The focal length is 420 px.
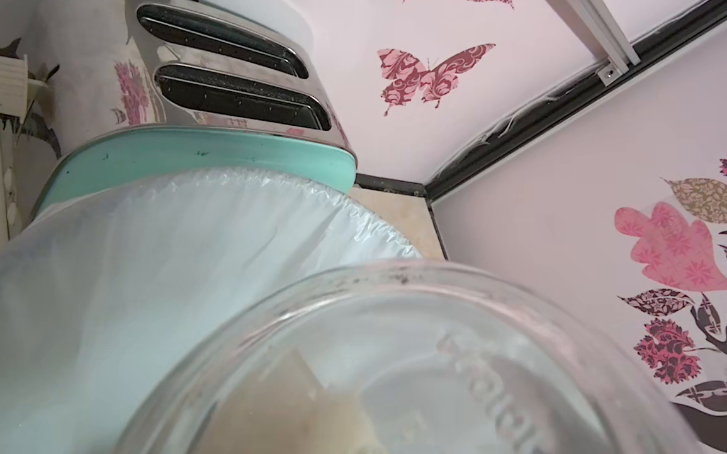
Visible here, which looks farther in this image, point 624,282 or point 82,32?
point 624,282

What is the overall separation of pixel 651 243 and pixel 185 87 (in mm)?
690

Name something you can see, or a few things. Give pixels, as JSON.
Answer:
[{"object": "jar", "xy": [442, 375]}]

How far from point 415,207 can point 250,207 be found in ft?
2.124

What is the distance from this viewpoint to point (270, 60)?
15.35 inches

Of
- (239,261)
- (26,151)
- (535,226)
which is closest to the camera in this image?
(239,261)

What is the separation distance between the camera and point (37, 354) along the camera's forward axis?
13.9cm

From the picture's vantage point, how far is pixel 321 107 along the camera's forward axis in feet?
1.332

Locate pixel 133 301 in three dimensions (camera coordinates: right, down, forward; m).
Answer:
(-0.084, 0.025, 0.166)

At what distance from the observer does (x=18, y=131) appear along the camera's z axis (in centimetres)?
32.8

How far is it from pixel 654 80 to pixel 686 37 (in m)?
0.071

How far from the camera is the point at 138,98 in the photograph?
0.278m

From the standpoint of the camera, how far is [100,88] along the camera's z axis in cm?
27.2

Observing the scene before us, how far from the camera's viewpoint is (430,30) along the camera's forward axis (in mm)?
509

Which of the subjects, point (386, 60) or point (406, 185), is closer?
point (386, 60)

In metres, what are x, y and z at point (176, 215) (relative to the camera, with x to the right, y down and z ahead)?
(-0.071, -0.005, 0.168)

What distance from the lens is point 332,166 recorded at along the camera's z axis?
0.390 m

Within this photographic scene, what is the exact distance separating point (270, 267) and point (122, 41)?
19.3cm
